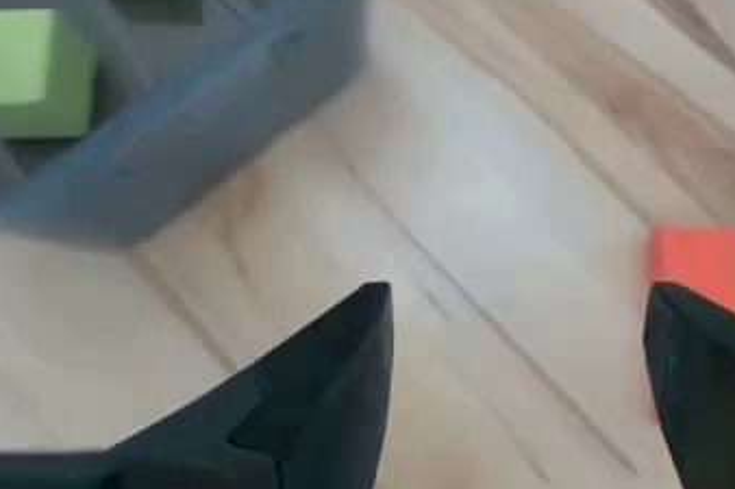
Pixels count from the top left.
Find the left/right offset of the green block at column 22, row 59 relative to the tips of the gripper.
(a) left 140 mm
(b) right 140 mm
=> a
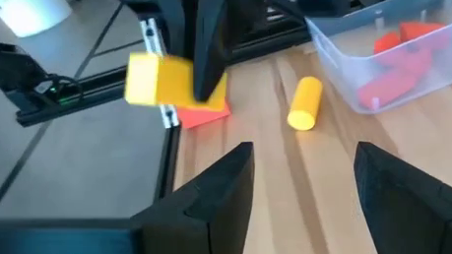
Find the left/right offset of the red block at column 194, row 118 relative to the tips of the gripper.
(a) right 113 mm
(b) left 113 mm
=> b
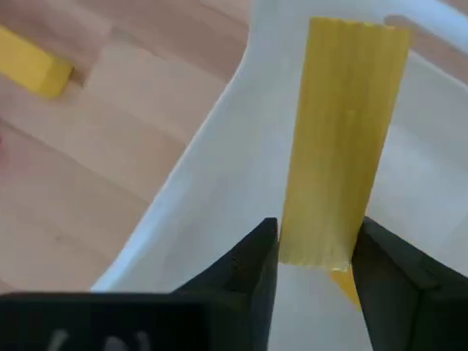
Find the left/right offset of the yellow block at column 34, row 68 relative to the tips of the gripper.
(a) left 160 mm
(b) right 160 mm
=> a
